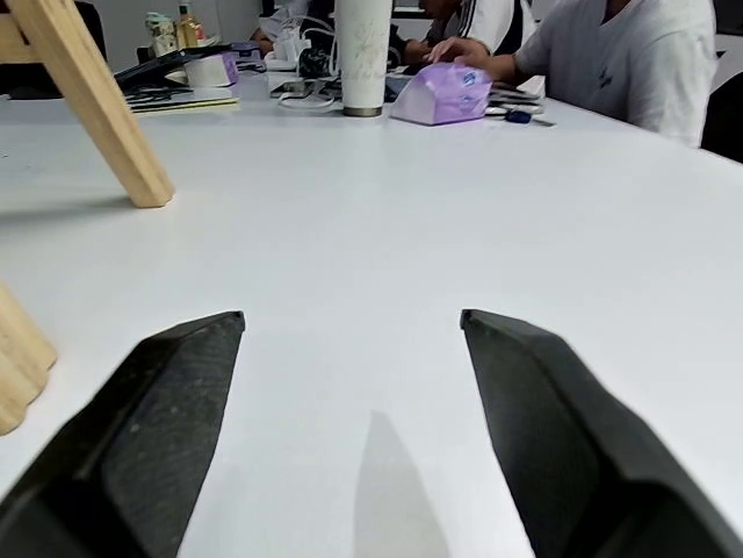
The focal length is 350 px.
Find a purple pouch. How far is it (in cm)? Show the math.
Pixel: (445, 93)
Edge pixels: (401, 94), (489, 94)
Size in the image = 489 − 401 = 88 px
True size ≈ 12.5 cm
Depth = focal length × true size ÷ size in the image = 350 × 12.5 ÷ 88 = 49.7 cm
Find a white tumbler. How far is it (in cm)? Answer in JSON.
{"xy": [363, 52], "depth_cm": 48.8}
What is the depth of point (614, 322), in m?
0.171
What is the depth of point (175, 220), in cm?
24.9
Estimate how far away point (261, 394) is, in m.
0.139
